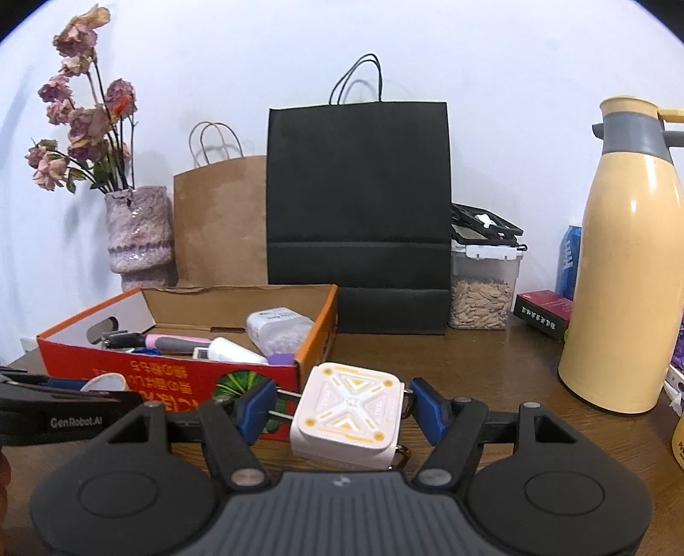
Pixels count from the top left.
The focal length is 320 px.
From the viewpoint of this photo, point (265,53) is 0.433 m away.
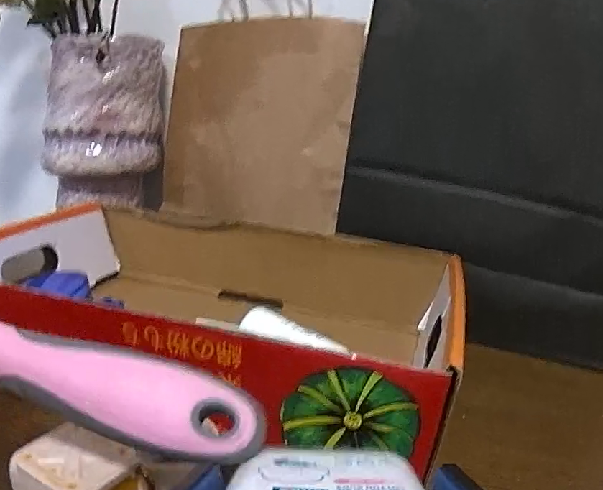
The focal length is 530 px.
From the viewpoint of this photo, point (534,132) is 0.392 m away.
